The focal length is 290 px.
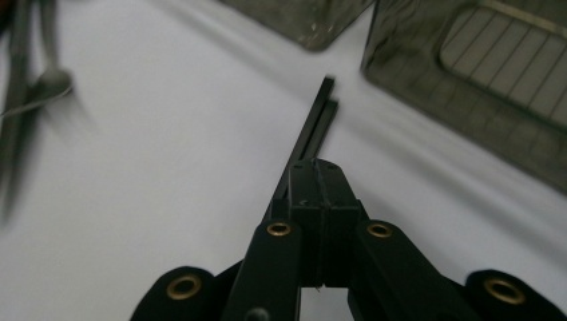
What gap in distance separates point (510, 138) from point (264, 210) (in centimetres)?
11.3

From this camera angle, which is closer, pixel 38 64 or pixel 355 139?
pixel 355 139

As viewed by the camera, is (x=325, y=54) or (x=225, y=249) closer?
(x=225, y=249)

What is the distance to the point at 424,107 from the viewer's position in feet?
0.479

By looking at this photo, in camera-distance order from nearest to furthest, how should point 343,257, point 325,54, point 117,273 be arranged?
point 343,257 < point 117,273 < point 325,54

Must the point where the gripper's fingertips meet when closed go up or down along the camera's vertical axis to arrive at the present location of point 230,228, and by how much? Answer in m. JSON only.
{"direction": "down", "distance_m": 0.025}

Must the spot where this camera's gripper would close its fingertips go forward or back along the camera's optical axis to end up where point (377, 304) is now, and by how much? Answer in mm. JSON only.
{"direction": "back", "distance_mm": 55}

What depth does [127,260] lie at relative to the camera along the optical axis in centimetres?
13.1

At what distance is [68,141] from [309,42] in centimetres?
14.9

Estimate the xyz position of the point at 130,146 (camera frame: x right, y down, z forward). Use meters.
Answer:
(-0.084, -0.008, 0.159)

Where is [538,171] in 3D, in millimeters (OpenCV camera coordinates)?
(113, 5, 128)

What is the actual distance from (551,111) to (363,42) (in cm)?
10.1

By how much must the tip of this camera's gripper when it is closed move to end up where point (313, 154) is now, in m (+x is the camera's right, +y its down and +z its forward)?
(0.006, -0.010, 0.034)

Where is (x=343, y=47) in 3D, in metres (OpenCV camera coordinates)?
(0.036, -0.068, 0.176)

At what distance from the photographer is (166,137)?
159 mm

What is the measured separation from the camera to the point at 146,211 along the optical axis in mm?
141

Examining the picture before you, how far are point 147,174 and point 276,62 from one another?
97 mm

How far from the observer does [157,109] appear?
0.552 ft

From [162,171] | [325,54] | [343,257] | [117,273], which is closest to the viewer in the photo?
[343,257]

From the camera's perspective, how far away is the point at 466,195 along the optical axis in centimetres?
13.0

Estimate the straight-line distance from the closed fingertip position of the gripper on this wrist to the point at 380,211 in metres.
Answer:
0.043

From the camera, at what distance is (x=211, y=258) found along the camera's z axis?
12.9 cm

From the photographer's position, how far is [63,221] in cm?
14.3

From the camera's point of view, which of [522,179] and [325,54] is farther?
[325,54]

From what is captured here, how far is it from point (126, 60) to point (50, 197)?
94 millimetres

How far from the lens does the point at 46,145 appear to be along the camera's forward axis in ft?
0.539

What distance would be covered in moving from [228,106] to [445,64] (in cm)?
10.9
